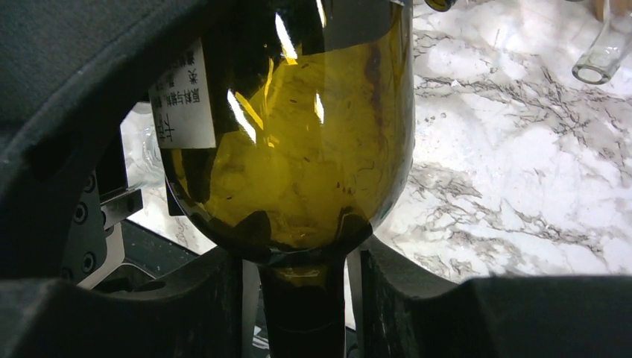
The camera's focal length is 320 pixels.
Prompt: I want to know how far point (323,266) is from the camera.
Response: The distance between the lens and point (323,266) is 97mm.

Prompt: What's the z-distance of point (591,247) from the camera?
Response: The camera sees point (591,247) at a depth of 354mm.

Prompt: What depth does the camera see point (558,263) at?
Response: The range from the camera to point (558,263) is 359mm.

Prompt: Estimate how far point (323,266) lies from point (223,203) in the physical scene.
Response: The actual distance between point (223,203) and point (323,266) is close to 37mm.

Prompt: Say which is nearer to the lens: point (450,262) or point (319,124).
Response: In the depth comparison of point (450,262) and point (319,124), the closer one is point (319,124).

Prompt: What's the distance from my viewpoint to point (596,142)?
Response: In camera coordinates, point (596,142) has a depth of 348mm.

